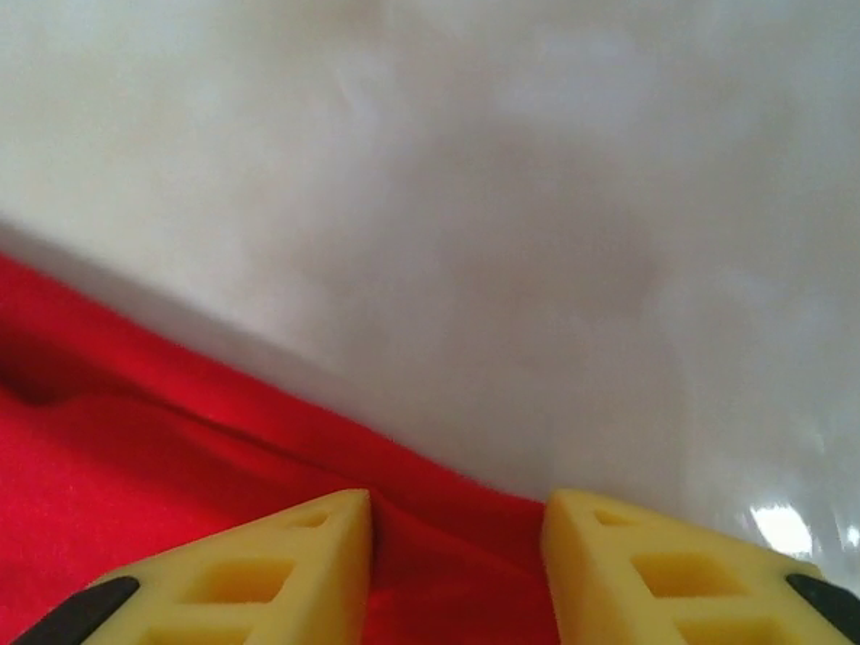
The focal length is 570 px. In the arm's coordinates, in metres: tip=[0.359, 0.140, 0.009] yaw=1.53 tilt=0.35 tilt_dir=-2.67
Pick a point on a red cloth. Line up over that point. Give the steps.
Red cloth: at (142, 448)
Going straight down, the gripper lands at: (468, 518)
Offset right in the picture ≈ -0.054 m
Offset up in the picture ≈ 0.011 m
Picture right, in the arm's axes = (cos(yaw), sin(yaw)) = (cos(1.53), sin(1.53)) = (0.041, 0.999)
Picture up, in the arm's axes = (-sin(yaw), cos(yaw)) = (-0.999, 0.041)
Move = offset right · picture right + offset up · picture up = -0.054 · (0.041, 0.999) + 0.011 · (-0.999, 0.041) = (-0.013, -0.053) m
Goal = tip + move = (0.359, 0.140) + (-0.013, -0.053) = (0.346, 0.087) m
Length of the move = √((-0.013)² + (-0.053)²) = 0.055 m
Lined up to begin with (within 0.02 m)? 0.055 ≥ 0.02, so no
